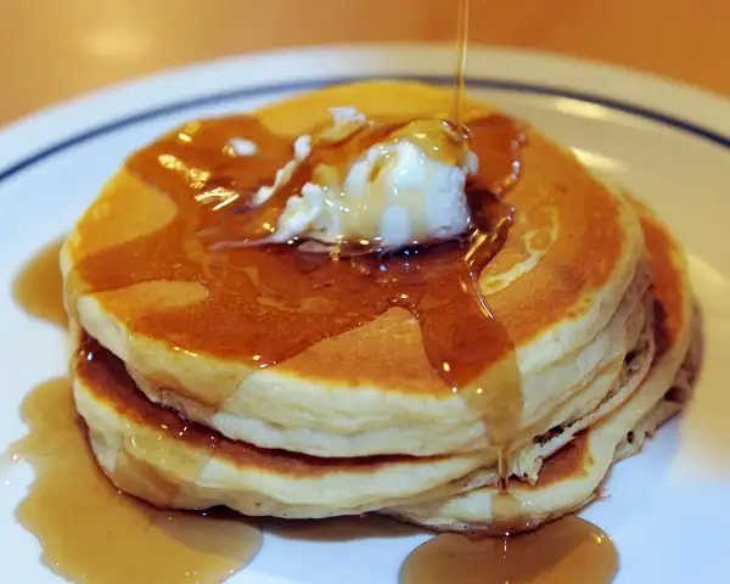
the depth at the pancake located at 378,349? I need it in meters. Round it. 0.28 m
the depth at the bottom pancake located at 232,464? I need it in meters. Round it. 0.28 m
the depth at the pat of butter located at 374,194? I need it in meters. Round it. 0.30 m
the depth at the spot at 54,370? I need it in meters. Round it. 0.33 m
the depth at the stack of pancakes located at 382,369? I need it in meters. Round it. 0.27 m
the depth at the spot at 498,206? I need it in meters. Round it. 0.32 m
